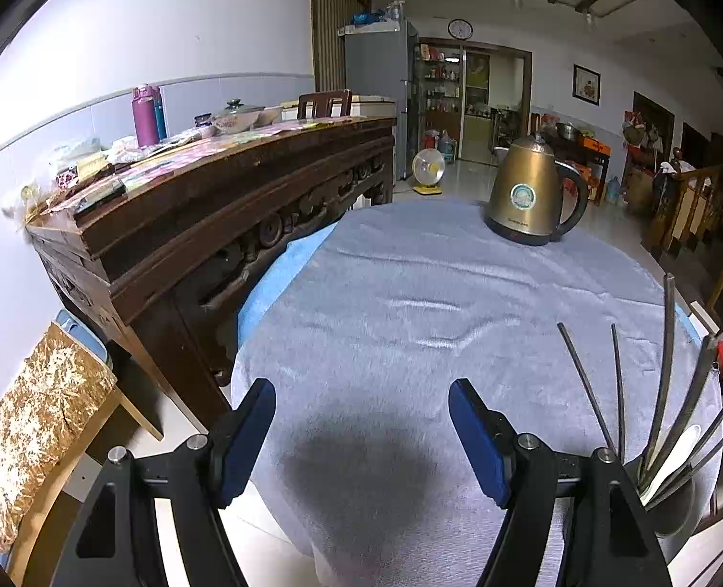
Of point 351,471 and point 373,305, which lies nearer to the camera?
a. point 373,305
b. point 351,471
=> b. point 351,471
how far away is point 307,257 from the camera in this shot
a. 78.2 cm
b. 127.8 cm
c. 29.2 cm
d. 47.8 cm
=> d. 47.8 cm
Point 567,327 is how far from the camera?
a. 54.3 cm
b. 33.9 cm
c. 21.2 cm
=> b. 33.9 cm
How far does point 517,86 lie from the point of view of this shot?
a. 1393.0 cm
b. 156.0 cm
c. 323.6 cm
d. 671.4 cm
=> c. 323.6 cm
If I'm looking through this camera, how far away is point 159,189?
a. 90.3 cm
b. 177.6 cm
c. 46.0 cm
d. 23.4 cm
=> d. 23.4 cm
